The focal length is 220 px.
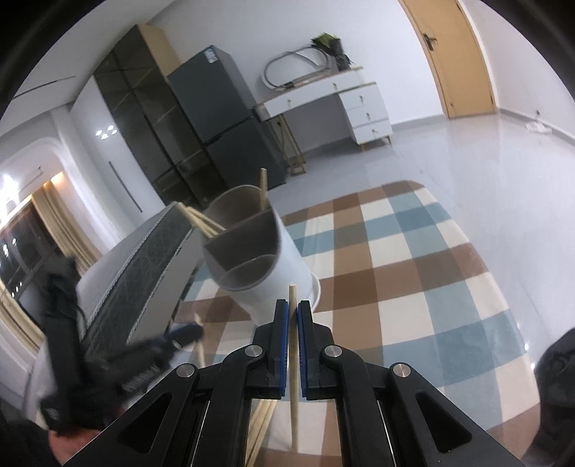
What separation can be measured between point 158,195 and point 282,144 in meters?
1.439

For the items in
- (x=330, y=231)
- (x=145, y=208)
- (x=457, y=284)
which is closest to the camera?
(x=457, y=284)

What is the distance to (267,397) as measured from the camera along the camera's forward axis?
0.207 feet

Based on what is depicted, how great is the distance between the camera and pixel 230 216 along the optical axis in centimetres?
29.6

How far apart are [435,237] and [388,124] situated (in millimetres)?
1685

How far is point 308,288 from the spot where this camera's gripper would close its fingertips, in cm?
16.8

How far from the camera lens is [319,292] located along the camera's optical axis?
0.313 m

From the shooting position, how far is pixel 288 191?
5.526 feet

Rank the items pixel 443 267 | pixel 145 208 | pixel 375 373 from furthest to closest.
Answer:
1. pixel 145 208
2. pixel 443 267
3. pixel 375 373

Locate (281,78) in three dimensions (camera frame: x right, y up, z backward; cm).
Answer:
(-11.6, 162.0, -164.0)

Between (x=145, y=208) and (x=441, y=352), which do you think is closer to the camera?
(x=441, y=352)

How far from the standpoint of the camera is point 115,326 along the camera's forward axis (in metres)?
0.584

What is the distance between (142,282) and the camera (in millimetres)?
778

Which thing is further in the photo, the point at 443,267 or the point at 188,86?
the point at 188,86

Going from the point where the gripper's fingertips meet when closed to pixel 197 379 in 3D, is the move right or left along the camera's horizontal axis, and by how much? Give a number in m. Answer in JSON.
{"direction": "left", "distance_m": 0.033}

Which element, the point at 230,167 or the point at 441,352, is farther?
the point at 230,167

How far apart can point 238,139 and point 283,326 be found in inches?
71.92

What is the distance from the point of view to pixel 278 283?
0.815 feet

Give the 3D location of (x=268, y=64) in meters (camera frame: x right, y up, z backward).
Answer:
(-0.233, 1.741, -1.531)

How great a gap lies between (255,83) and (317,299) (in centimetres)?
224.9

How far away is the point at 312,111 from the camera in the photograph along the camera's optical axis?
74.69 inches

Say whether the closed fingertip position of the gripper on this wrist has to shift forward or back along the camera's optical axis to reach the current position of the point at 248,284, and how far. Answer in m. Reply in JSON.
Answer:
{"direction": "forward", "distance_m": 0.134}

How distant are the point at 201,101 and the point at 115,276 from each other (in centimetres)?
148.2

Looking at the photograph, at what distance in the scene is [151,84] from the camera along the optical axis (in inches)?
50.61

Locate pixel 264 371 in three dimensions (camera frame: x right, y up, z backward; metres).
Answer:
(-0.010, -0.043, -0.069)

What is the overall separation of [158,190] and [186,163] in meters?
0.503

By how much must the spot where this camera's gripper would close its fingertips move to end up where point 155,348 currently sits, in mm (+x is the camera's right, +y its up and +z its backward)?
(-118, -47, -18)
